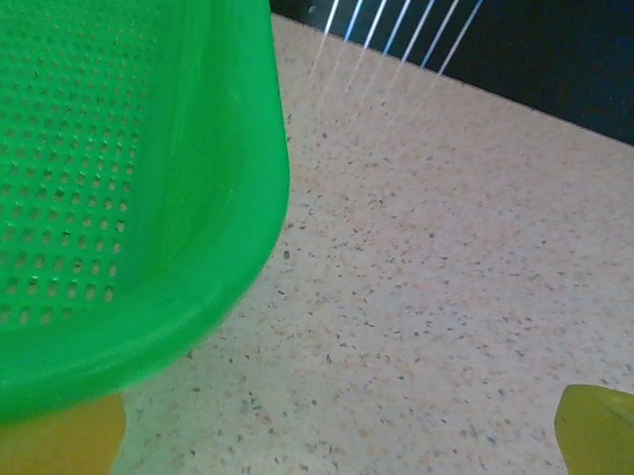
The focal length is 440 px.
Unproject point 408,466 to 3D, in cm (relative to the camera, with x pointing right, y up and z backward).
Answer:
(3.7, -9.3, -17.5)

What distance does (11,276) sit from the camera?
17.2cm

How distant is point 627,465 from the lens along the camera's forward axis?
69mm

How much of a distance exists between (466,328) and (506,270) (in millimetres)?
60

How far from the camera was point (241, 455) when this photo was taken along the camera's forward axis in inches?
6.30

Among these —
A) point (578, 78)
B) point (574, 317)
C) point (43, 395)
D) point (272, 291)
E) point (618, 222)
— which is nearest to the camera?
point (43, 395)

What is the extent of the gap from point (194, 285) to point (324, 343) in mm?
123

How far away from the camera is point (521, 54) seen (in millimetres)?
383

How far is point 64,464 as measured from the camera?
77mm

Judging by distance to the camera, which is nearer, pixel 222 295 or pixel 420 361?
pixel 222 295

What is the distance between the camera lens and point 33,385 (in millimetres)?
72

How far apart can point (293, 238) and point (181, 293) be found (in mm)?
148

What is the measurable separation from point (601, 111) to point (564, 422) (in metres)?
0.43

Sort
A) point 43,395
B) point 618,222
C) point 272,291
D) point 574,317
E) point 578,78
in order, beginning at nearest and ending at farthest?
point 43,395, point 272,291, point 574,317, point 618,222, point 578,78

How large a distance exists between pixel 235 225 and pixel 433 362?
15.1 centimetres

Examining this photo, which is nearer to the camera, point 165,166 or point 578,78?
point 165,166

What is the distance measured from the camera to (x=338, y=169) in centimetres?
27.6

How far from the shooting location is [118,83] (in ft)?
0.82

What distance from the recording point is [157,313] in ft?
0.27

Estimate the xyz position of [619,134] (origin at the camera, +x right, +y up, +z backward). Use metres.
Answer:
(0.307, 0.105, -0.434)

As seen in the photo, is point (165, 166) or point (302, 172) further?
point (302, 172)

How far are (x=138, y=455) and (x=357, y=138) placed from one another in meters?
0.23

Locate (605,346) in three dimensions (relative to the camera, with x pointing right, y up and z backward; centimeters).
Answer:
(17.2, -6.5, -25.2)
